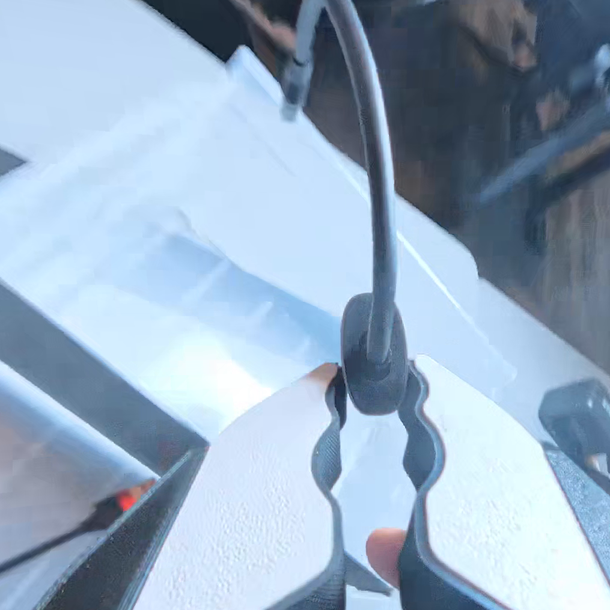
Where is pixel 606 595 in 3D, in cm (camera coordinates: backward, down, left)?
(-5.5, 4.0, -4.2)

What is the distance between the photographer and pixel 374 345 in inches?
4.30

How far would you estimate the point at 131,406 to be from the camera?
191 mm

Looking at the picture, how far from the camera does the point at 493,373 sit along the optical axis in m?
0.270

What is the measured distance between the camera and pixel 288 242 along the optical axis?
320 millimetres

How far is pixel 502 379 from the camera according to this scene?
26.9 cm

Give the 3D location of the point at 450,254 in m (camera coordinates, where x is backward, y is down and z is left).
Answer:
(-0.449, -0.042, -0.138)

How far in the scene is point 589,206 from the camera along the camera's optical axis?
2.532m

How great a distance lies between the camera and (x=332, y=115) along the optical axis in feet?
5.241

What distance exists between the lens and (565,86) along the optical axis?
1.766 m

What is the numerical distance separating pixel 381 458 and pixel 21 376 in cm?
21.1

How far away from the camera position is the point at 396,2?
203.4cm

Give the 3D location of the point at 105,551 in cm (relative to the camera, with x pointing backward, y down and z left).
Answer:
(-7.4, 3.9, 3.0)
